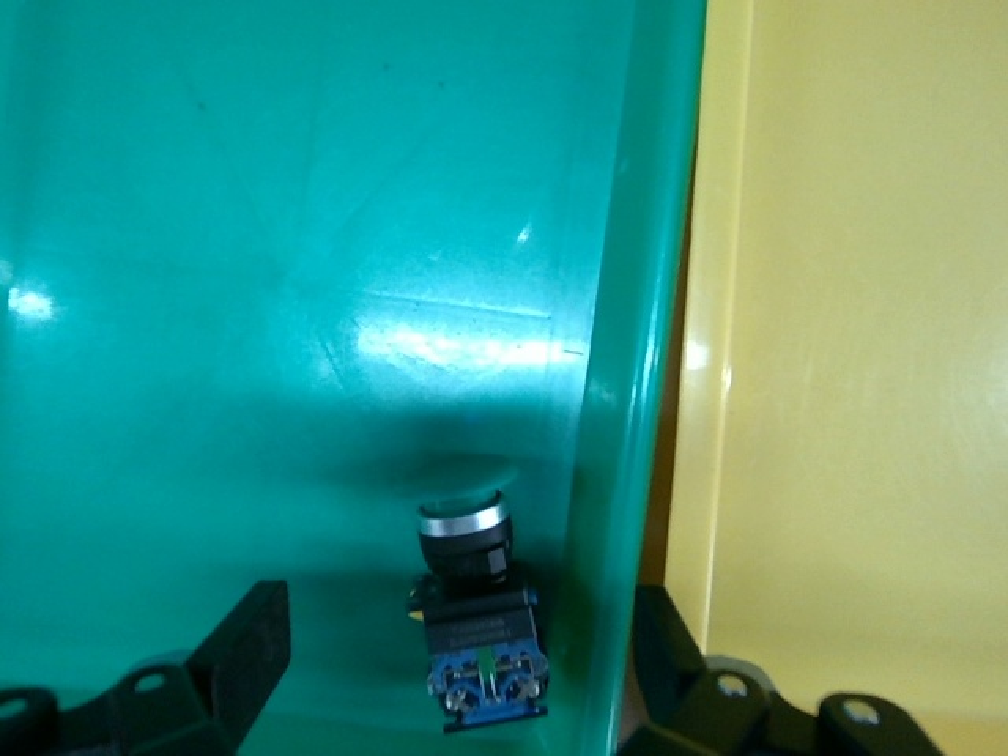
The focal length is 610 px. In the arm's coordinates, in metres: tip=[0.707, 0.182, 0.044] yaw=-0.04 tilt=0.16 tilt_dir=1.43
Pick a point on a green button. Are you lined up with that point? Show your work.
Green button: pixel (481, 615)
Where the gripper would land: (471, 580)
Offset right in the picture ≈ 0.003 m
Offset up in the picture ≈ -0.010 m
Picture right, in the arm's axes = (cos(yaw), sin(yaw)) = (cos(-0.04), sin(-0.04)) = (0.999, -0.040)
Picture up, in the arm's axes = (-sin(yaw), cos(yaw)) = (0.040, 0.999)
Move = offset right × picture right + offset up × picture up = 0.003 × (0.999, -0.040) + (-0.010) × (0.040, 0.999) = (0.003, -0.010) m
Target = tip + move = (0.707, 0.182) + (0.003, -0.010) = (0.710, 0.172) m
Length of the move = √(0.003² + (-0.010)²) = 0.010 m
Lined up (within 0.02 m)? 0.010 < 0.02, so yes
